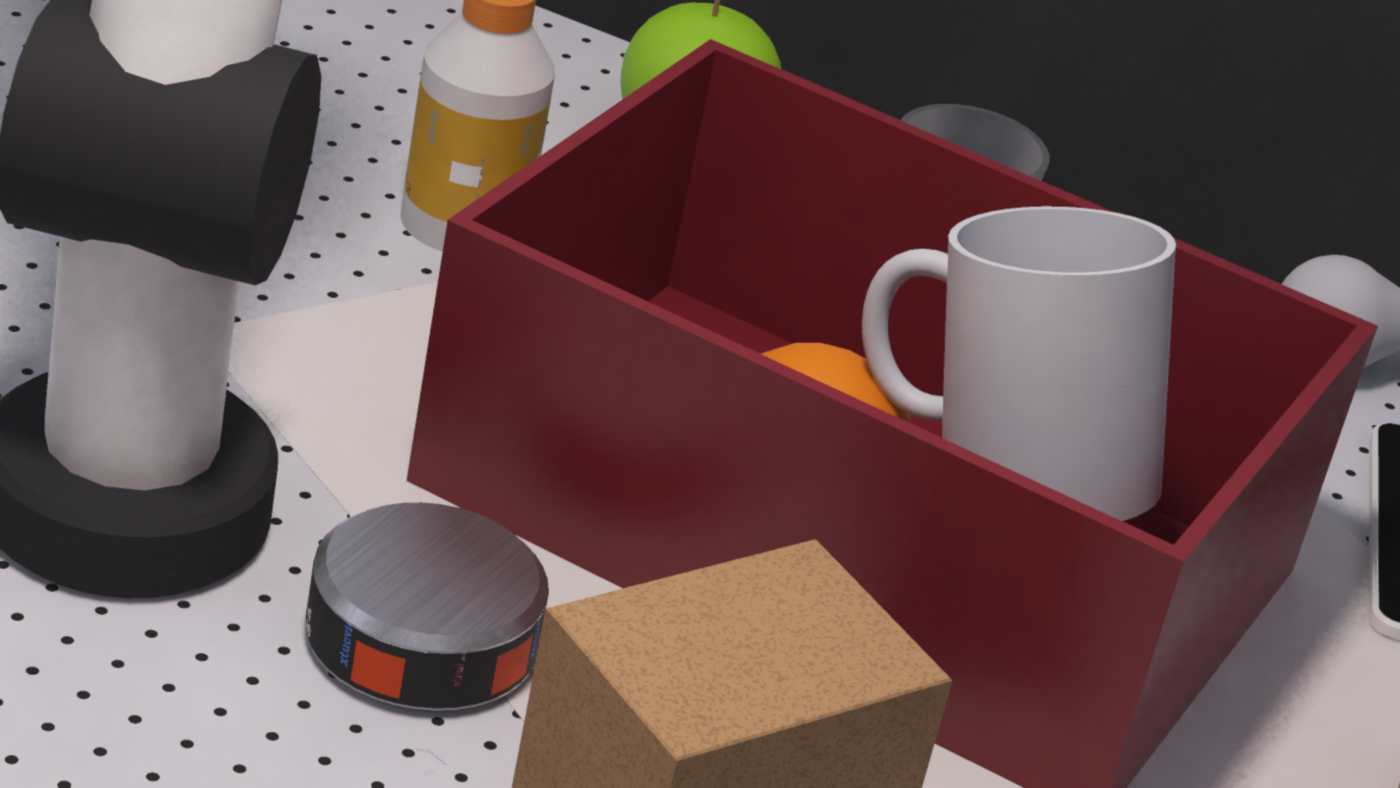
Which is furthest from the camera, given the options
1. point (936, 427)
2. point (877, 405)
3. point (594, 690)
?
point (936, 427)

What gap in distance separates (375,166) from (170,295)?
0.337m

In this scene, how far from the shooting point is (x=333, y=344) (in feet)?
4.458

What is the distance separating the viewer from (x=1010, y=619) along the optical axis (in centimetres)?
117.4

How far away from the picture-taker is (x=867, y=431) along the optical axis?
1170 mm

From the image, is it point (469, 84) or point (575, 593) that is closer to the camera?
point (575, 593)

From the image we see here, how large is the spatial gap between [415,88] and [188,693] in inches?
17.94

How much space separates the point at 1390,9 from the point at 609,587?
665 millimetres

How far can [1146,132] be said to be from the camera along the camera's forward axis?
181.4 cm

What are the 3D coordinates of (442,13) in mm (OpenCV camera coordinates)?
(-125, -184, 1610)

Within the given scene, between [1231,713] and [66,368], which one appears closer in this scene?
[66,368]

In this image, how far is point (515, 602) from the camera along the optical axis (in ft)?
3.879

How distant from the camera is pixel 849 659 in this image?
1095mm

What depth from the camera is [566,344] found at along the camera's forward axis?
1.221 meters

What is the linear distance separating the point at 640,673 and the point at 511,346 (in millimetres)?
203

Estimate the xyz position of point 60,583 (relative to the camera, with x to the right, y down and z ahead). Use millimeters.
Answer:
(-230, 68, 1196)

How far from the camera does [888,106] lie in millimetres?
1877

